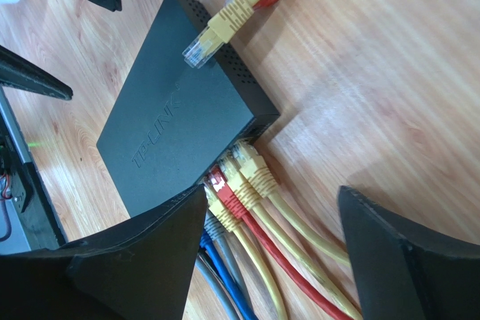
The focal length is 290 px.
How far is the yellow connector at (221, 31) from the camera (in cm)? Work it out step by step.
Actual size ≈ 1.3 cm
Endpoints: (209, 21), (230, 39)
Size in the image = sqrt((230 - 209)^2 + (39 - 21)^2) = 28 px
Distance from the camera = focal length * actual size / size in the image = 290 * 1.3 / 28 = 13.5 cm
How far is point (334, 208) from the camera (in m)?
0.157
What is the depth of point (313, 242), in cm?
16.2
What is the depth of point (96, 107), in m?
0.299
